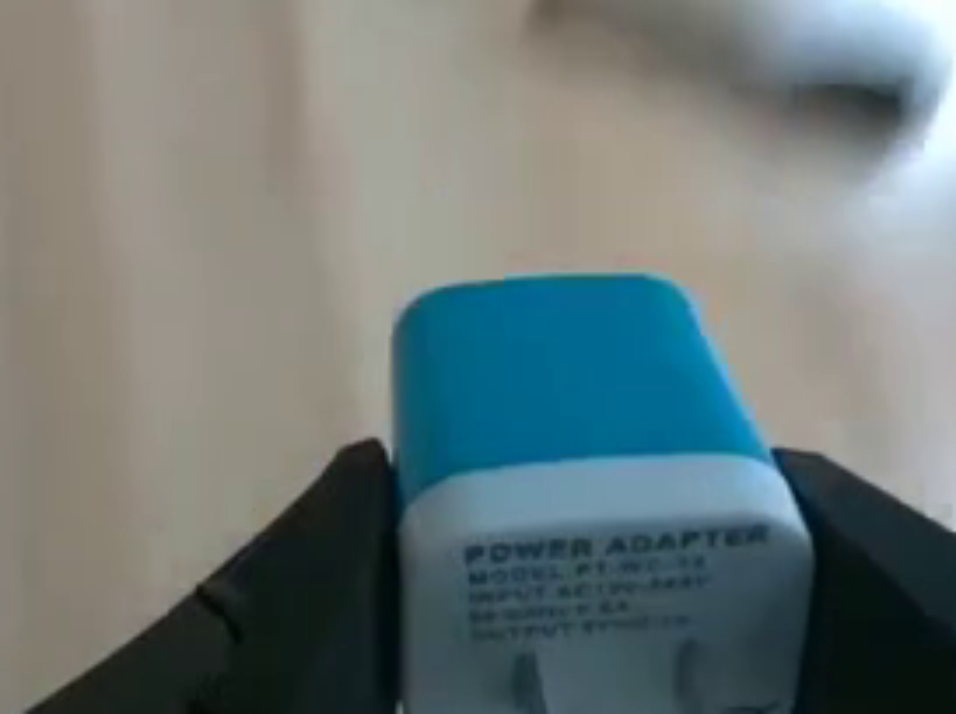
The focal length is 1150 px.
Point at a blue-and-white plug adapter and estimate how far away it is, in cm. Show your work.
Pixel: (611, 554)
Edges: (404, 590), (810, 577)
Apparent span = √((810 - 404)² + (590 - 577)²) = 406 px
Actual span ≈ 3.0 cm
Distance from the camera = focal length · actual span / apparent span = 1150 · 3.0 / 406 = 8.5 cm
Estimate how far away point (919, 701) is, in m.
0.076
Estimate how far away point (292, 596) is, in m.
0.075
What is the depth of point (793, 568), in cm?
8.6
